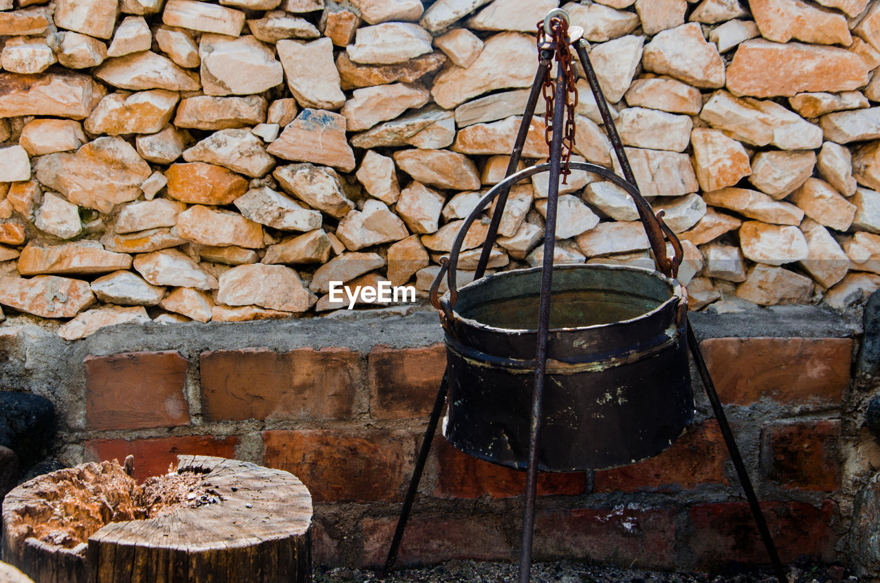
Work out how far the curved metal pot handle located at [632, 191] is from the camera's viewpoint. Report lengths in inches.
Approx. 56 inches

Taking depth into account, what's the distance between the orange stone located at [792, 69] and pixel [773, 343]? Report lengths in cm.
Approx. 44 centimetres

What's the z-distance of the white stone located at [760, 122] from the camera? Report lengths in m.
Approx. 1.63 metres

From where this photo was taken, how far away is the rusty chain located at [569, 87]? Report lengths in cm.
Approx. 140 centimetres

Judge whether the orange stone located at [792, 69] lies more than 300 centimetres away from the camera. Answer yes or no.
No

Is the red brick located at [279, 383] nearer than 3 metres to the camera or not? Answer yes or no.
Yes

